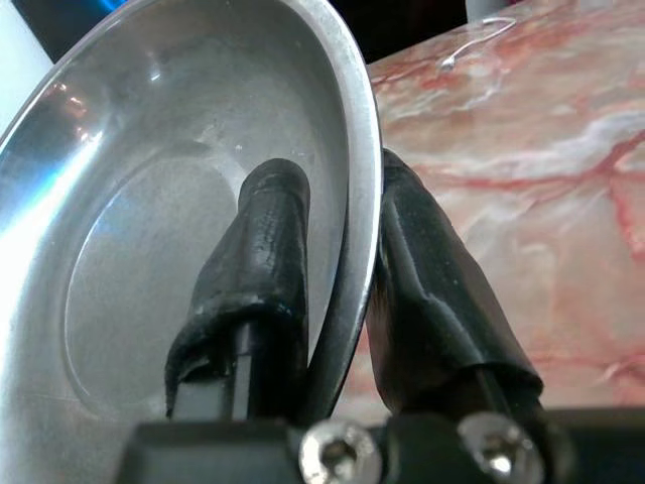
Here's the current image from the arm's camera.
Q: For this image, is the plate located at column 151, row 191 less than 10 cm away from the camera?
A: no
Q: For this image, is the spot at pixel column 622, row 426 less than 3 cm away from the camera?
A: no
Q: For this image, is the spot at pixel column 264, row 185 less than 3.4 cm away from the camera?
A: no
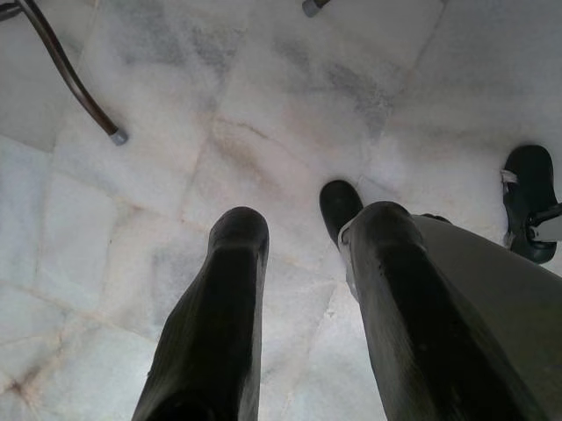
Q: For this image, is the tiled floor located at column 176, row 104 less than 28 cm away from the camera?
A: no
Q: For this image, is the spot at pixel column 238, row 17 less than 100 cm away from the camera?
A: yes
Q: For this image, is the spot at pixel column 284, row 371 less than 100 cm away from the camera?
A: yes
